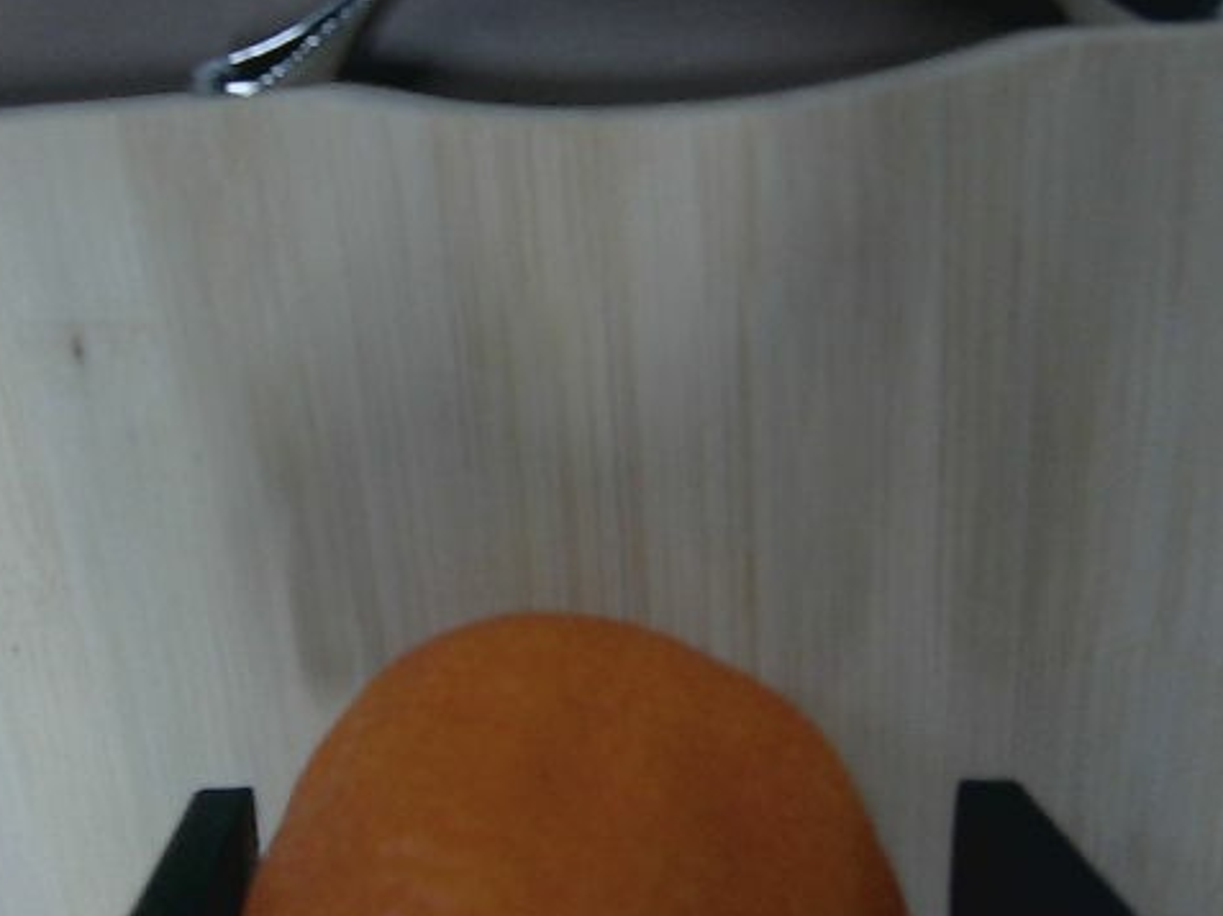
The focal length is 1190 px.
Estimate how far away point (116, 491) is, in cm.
16.6
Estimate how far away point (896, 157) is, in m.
0.136
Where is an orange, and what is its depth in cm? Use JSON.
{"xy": [570, 842], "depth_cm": 11.9}
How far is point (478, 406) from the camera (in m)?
0.154
